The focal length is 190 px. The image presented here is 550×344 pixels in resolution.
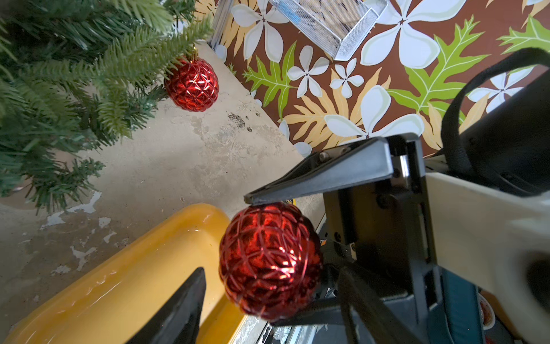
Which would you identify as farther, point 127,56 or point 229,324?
point 229,324

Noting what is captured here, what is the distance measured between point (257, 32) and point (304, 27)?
0.250m

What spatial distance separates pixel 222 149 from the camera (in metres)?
0.483

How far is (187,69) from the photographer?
19.1 centimetres

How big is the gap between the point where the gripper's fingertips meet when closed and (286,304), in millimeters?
13

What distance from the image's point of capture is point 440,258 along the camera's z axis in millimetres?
108

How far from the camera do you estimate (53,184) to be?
0.139m

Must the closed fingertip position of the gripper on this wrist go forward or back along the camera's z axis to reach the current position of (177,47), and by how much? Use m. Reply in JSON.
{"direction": "forward", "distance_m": 0.046}

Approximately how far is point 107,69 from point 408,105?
2.051 feet

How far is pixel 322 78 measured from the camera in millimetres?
623

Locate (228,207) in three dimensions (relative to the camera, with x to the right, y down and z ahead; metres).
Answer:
(-0.096, 0.072, 0.405)

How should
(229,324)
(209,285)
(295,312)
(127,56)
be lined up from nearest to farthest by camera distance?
(295,312) < (127,56) < (229,324) < (209,285)

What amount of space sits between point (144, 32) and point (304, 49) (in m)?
0.564

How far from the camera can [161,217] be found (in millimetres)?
322

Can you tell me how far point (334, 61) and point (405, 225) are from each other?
1.968 feet

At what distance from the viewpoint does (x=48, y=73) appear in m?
0.156

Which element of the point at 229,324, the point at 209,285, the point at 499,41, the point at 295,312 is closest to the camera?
the point at 295,312

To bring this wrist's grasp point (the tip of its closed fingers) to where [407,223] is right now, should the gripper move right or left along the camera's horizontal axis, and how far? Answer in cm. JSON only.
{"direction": "right", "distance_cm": 7.3}

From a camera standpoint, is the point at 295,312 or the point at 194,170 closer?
the point at 295,312

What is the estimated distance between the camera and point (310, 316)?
104 millimetres

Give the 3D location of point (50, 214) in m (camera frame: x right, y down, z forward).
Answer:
(-0.290, 0.054, 0.250)

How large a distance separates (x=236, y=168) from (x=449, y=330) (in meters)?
0.678

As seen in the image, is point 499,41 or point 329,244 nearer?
point 329,244

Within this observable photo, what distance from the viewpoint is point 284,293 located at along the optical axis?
3.71 inches

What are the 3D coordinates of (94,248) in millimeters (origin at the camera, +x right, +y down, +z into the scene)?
(-240, 97, 257)

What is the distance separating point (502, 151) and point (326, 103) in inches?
22.04

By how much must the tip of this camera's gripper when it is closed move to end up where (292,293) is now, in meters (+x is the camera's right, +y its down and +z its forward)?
(0.009, 0.007, 0.001)
